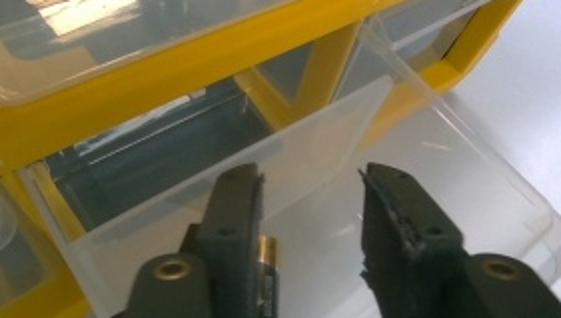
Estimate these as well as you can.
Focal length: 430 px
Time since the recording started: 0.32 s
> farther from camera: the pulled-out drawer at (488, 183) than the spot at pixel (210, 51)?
yes
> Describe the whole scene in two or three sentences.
A black two-fingered gripper reaches in from the bottom of the picture over an open, see-through plastic drawer. The drawer belongs to a yellow-framed storage unit, and a small cylinder with a copper-coloured end is by the left finger. A pale surface shows at the right.
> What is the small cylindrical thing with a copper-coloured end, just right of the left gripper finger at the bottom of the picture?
It looks like a battery
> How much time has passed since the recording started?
0.32 s
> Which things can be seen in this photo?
A yellow-framed storage unit, clear plastic drawers, two black gripper fingers and a small cylinder with a copper-coloured end.
